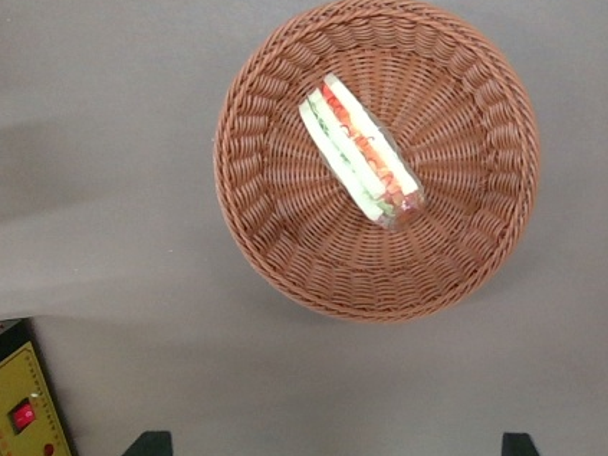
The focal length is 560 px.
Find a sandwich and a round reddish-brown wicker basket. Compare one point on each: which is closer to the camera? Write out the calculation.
Sandwich: at (358, 151), depth ~ 45.7 cm
Round reddish-brown wicker basket: at (265, 225), depth ~ 54.3 cm
Depths: 45.7 < 54.3
Closer: sandwich
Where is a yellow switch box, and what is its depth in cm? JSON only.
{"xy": [22, 427], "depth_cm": 56.1}
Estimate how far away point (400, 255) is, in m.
0.572
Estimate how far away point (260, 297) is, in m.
0.597
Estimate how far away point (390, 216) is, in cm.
43.7
